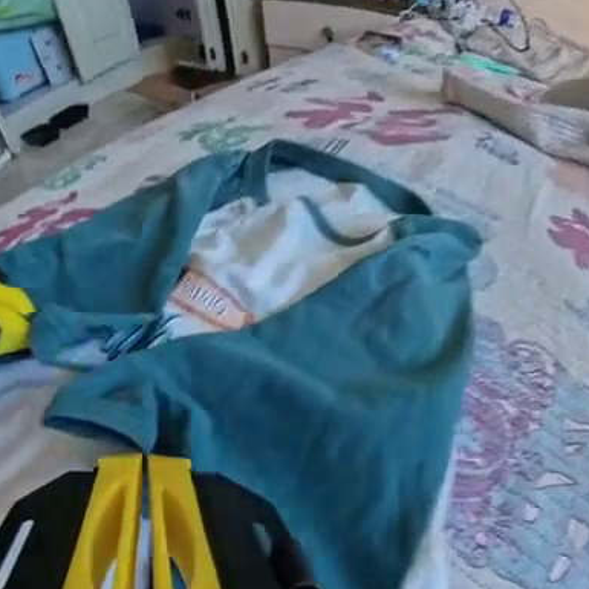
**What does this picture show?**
It shows a yellow and black gripper at a teal and white shirt laid out on a bed with a floral sheet.

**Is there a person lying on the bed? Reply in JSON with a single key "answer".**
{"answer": "no"}

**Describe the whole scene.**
A teal and white shirt lies spread out on a bed covered with a pale, floral-patterned sheet, with yellow and black gripper jaws at the bottom of the view and another bit of yellow at the left edge. Cables and other odds and ends are piled at the far side of the bed. In the background there is pale furniture, and a pair of dark shoes or slippers is on the floor.

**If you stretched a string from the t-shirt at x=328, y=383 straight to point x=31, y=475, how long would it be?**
15.9 centimetres.

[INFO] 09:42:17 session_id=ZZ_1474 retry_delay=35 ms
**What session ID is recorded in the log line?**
The session ID is ZZ_1474.

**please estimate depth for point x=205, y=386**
19.6 centimetres.

